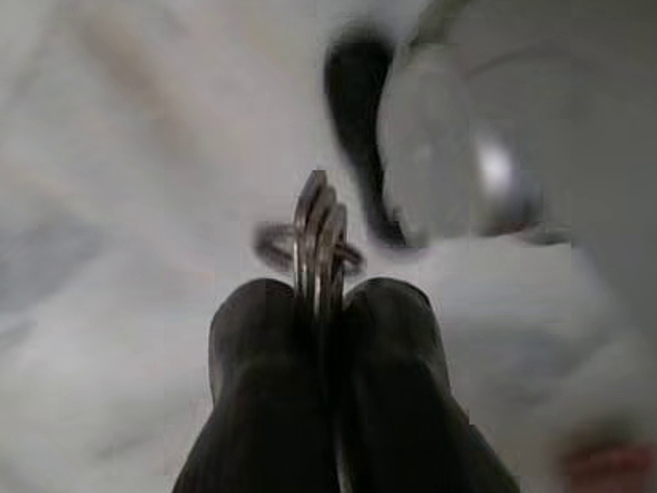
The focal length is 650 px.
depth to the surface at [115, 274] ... 62 cm.
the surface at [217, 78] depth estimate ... 57 cm.
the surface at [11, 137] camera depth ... 57 cm.
